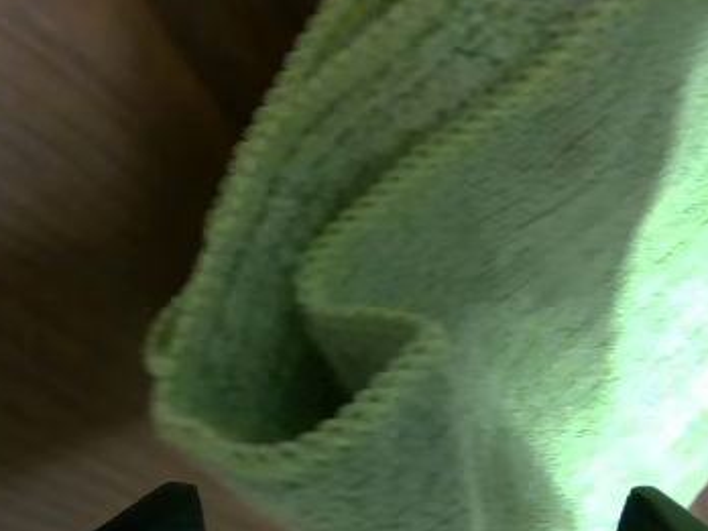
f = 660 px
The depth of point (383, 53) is 8.2 centimetres.
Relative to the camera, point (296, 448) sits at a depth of 7.6 centimetres.
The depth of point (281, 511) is 8.1 centimetres.
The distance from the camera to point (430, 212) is 9.6 centimetres.
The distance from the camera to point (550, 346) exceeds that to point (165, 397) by 3.8 centimetres.
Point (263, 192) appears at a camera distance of 8.8 centimetres.
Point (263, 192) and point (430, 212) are 2.4 centimetres apart.
